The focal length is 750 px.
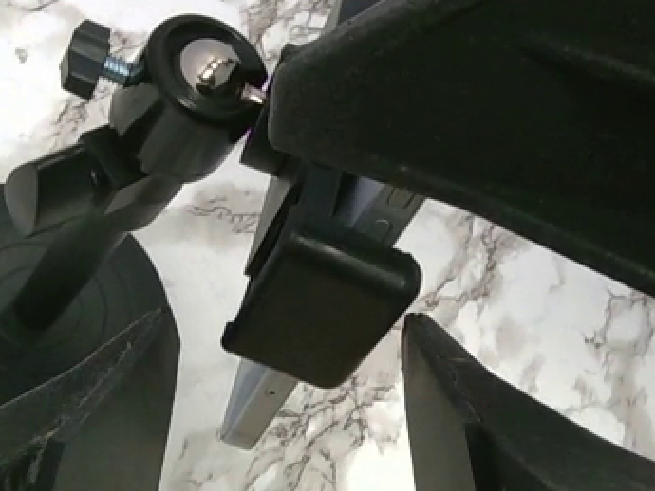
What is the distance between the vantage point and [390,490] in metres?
0.346

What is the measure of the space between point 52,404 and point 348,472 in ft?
0.848

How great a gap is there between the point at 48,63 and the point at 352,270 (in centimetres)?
27.2

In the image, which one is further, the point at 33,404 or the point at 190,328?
the point at 190,328

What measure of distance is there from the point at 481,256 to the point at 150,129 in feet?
1.072

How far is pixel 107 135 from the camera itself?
15.7 cm

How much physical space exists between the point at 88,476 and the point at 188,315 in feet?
0.770

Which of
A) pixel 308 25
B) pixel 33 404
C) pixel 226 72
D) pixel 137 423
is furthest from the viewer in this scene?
pixel 308 25

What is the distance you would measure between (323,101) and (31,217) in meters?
0.089

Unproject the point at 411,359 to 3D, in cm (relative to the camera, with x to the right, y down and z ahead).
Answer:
(1.5, 2.0, 13.3)

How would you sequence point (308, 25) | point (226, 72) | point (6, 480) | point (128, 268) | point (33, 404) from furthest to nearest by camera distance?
point (308, 25), point (128, 268), point (226, 72), point (33, 404), point (6, 480)

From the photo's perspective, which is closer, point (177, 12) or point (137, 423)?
point (137, 423)

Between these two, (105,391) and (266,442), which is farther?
(266,442)

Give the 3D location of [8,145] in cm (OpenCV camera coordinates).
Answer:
(-13.4, -4.2, 31.0)

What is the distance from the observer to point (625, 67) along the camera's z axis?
0.079 meters

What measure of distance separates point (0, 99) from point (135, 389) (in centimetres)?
24.5

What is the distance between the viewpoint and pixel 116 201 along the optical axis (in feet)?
0.532

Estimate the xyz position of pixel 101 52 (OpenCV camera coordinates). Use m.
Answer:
(-0.045, -0.038, 0.146)

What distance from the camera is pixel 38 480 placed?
7.6 cm

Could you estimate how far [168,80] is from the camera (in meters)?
0.142

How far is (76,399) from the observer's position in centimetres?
9.8

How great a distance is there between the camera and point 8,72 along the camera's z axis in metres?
0.323

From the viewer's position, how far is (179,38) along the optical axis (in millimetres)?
148
